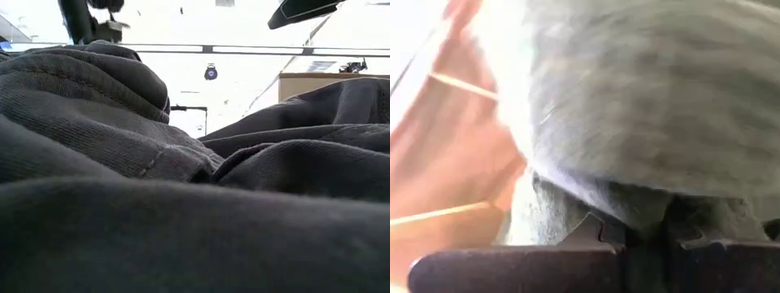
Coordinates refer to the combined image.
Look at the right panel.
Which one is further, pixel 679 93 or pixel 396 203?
pixel 396 203

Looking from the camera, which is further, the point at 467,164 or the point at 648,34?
the point at 467,164

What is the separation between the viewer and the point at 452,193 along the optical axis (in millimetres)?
274

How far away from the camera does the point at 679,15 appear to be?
0.063 meters

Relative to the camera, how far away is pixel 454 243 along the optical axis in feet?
0.906

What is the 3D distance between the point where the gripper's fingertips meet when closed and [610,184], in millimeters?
41

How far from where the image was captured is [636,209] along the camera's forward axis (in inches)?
2.78

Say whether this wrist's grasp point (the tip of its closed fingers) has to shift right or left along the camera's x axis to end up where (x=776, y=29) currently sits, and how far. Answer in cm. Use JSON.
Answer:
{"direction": "right", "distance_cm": 3.1}

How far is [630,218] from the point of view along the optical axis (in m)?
0.069

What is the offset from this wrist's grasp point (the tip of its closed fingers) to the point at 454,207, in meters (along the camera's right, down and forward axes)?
(-0.158, 0.046, 0.184)

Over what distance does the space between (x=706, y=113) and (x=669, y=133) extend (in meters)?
0.011

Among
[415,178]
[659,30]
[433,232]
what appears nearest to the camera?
[659,30]

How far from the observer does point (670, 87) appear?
65 millimetres

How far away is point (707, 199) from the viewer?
7.3cm

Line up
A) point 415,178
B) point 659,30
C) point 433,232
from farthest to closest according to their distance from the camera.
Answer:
point 433,232 → point 415,178 → point 659,30

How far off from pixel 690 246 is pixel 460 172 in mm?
248

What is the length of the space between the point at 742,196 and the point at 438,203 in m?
0.274

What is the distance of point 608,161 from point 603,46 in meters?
0.029

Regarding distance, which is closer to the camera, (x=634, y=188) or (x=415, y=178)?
(x=634, y=188)

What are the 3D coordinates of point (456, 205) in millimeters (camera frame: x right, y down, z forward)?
(-136, 63, 293)

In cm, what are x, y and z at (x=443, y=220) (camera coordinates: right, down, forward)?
(-14.2, 7.5, 27.8)

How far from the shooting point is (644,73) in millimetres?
65

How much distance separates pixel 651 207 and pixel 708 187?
0.017 metres

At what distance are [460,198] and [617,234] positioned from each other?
0.267 meters

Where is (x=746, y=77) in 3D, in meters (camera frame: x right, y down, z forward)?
(0.042, -0.018, 0.065)

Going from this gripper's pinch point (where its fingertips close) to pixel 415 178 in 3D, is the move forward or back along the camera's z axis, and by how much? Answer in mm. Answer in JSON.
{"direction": "forward", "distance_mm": 117}

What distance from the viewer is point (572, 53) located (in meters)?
0.069
